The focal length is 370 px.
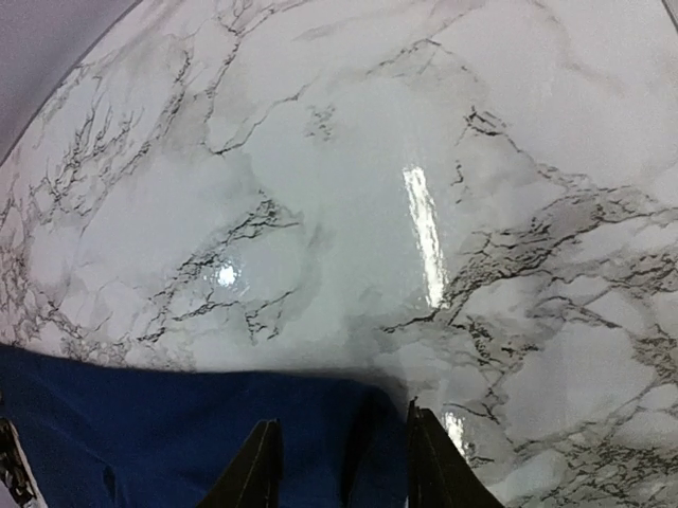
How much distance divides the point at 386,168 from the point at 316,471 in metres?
0.13

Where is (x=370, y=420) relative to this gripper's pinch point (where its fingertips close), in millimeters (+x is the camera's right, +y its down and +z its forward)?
(14, 13, 36)

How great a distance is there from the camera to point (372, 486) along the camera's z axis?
13.2cm

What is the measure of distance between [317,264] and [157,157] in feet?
0.37

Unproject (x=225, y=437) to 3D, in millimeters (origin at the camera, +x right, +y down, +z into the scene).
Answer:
(-55, 97, 169)

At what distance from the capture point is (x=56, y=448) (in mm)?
287

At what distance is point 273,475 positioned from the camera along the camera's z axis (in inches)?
3.18

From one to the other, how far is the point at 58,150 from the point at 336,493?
0.32m

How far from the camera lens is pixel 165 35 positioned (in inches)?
6.94

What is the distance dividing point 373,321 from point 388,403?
0.03 m

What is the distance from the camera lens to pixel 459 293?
11.8 cm

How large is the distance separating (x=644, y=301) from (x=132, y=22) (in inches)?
12.42

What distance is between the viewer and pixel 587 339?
0.10 metres

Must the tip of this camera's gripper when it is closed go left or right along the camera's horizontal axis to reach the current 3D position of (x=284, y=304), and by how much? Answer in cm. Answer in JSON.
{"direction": "left", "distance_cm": 2.0}

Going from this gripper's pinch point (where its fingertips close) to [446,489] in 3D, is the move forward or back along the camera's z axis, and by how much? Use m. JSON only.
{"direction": "back", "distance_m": 0.034}

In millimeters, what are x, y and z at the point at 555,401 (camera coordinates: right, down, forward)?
(79, 52, 103)

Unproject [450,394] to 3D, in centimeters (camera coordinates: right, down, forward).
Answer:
(4.3, 5.1, 12.0)

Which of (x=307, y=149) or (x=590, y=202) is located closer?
(x=590, y=202)

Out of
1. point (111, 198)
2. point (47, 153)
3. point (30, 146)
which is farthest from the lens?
point (30, 146)

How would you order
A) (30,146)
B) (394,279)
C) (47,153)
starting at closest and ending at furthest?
(394,279)
(47,153)
(30,146)

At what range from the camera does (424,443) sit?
0.08m

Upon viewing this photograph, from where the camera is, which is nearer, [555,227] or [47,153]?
[555,227]

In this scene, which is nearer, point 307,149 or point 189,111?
point 307,149

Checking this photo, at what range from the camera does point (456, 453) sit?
2.80 inches

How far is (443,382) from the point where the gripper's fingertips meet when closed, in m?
0.05

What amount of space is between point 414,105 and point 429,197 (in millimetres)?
34

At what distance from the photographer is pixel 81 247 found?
0.724 ft
